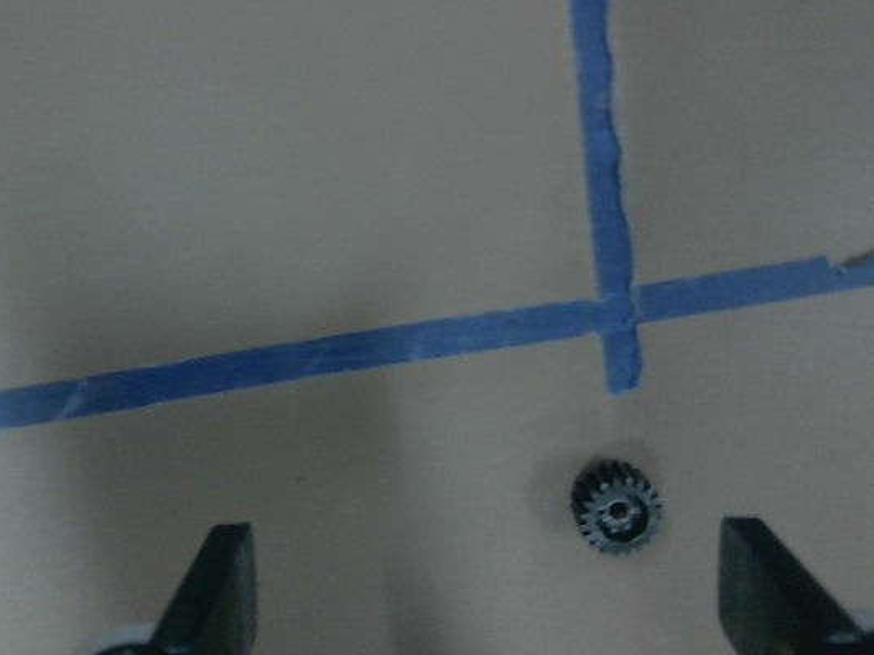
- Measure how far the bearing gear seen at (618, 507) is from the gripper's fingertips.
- roughly 2.1 in
